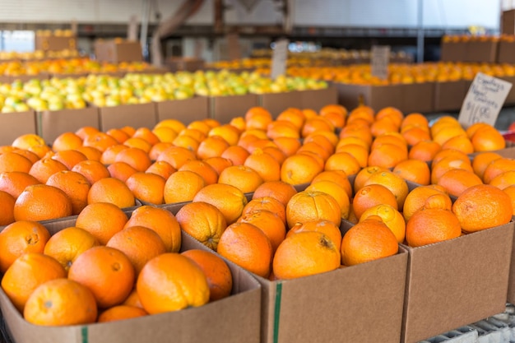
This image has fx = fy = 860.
- Estimate the real-world distance between the surface at (173, 245) and the cardboard box at (65, 122). Use cm.
- 146 centimeters.
- From this vantage point, how far off is the surface at (173, 245) (cm)?
- 207 centimeters.
- camera to the cardboard box at (65, 122) distance pls
Use cm.
- 338 centimeters.
